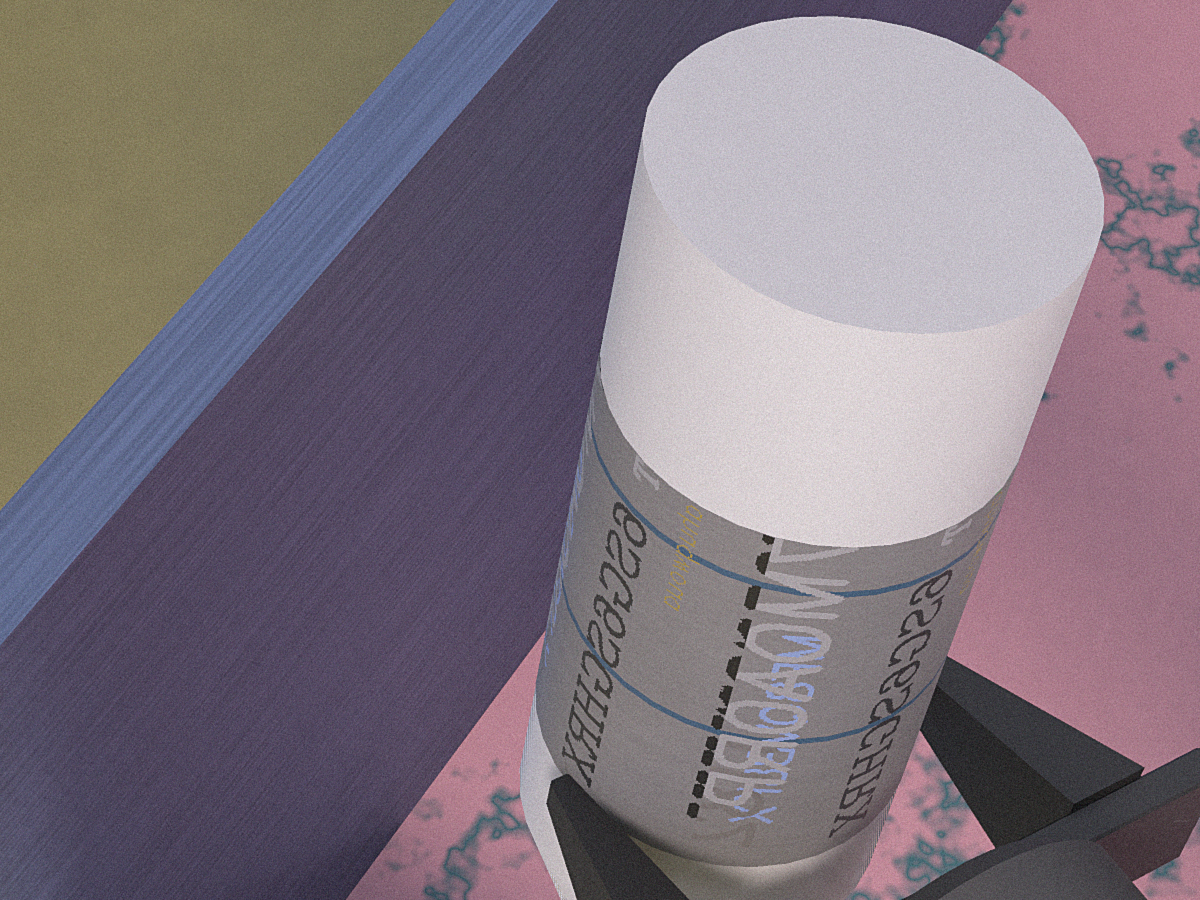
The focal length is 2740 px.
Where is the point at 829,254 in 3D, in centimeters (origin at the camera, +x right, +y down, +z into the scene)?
(2.8, -2.4, 33.7)

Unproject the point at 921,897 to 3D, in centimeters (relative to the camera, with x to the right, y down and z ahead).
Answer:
(4.5, 6.2, 38.2)

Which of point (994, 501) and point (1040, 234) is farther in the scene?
point (994, 501)

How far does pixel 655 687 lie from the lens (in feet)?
1.276

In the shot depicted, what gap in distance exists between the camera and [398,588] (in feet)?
2.350

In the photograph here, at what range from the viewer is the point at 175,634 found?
23.89 inches

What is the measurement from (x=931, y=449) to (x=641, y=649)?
6.0 cm

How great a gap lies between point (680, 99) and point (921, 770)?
494 mm

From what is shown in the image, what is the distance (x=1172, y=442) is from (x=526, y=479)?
237 mm

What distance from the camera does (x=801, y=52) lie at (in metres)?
0.363

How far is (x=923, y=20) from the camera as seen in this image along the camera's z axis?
0.901 metres

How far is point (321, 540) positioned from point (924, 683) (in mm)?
282

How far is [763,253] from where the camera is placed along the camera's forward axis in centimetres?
33.6

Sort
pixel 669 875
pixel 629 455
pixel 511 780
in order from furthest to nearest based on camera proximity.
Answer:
pixel 511 780, pixel 669 875, pixel 629 455

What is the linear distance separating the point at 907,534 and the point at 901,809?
464 mm

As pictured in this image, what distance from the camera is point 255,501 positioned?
611 millimetres

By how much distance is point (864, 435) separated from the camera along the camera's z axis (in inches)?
13.50

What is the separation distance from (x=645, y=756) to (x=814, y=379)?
0.280ft

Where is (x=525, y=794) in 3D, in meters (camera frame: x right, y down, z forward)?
(-0.012, 0.056, 0.441)

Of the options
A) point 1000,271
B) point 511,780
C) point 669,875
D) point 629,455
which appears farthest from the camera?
point 511,780

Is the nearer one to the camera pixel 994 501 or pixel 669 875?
pixel 994 501

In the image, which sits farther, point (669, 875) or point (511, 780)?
point (511, 780)

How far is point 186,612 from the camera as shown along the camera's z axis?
0.606 metres
